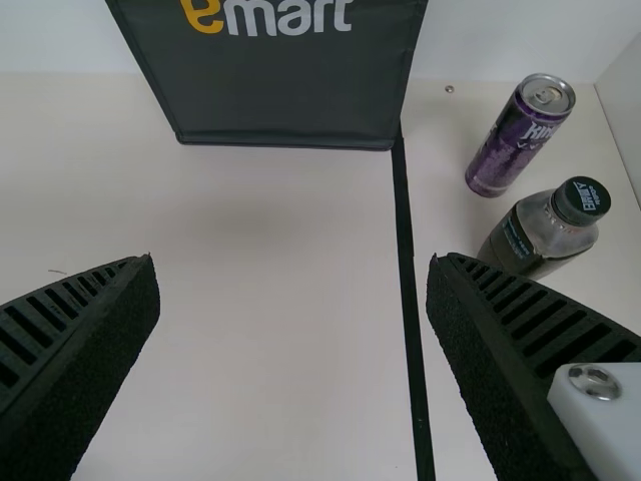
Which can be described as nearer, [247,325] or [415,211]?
[247,325]

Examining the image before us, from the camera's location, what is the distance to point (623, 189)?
517 millimetres

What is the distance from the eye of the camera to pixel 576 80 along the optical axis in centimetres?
59.5

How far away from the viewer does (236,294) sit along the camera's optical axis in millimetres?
446

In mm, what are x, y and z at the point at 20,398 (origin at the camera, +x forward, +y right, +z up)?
(64, -49, -26)

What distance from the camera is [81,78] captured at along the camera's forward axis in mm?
581

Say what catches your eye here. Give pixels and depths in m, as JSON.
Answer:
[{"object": "cap", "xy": [581, 200], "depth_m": 0.315}]

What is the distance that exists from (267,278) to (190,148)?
217 millimetres

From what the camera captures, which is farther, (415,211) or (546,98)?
(415,211)

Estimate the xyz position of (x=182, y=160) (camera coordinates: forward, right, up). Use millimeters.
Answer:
(523, -184, 105)

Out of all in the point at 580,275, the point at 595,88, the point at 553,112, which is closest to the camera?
the point at 553,112

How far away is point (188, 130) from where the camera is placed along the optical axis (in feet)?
1.675

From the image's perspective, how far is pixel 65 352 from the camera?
0.241 ft

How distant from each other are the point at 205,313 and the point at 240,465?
0.157 metres

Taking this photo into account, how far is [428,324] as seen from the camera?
42.9 centimetres

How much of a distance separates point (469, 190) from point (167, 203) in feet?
1.268

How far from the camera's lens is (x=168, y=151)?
529 millimetres

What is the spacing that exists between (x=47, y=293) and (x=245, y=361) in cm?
34.7
